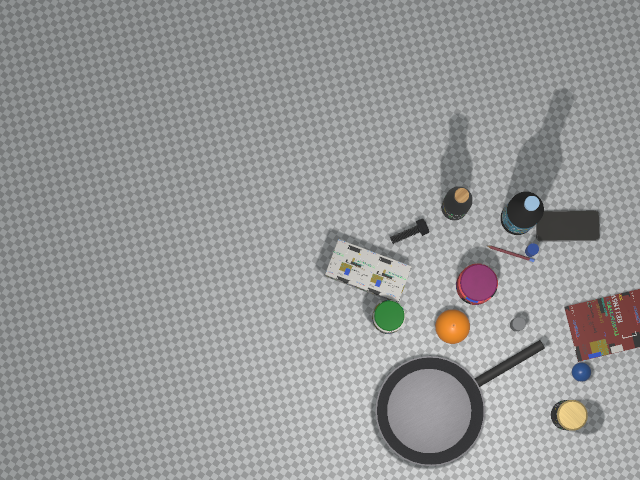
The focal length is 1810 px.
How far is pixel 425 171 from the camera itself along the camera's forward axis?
4.069 meters

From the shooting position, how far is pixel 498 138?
4.075m

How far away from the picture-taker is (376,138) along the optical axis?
4.077 m

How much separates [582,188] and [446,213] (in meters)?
0.320

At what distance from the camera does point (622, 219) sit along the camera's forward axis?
4.057 metres

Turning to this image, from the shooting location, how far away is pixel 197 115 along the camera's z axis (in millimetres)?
4085

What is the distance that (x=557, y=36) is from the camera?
4096 mm

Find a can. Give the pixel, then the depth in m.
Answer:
[569, 415], 3.895 m

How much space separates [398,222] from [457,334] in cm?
29.0

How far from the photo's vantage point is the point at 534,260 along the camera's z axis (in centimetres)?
404.3

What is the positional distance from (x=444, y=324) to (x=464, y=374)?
0.122 m

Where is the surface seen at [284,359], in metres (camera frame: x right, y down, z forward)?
(-0.079, 0.266, 4.032)

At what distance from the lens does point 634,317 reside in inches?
158.48

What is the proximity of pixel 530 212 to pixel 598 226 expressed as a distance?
30.8cm

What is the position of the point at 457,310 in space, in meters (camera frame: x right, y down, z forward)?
(0.303, 0.155, 3.993)

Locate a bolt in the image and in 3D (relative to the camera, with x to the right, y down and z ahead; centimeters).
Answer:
(414, 230), at (21.0, -2.1, 403.5)
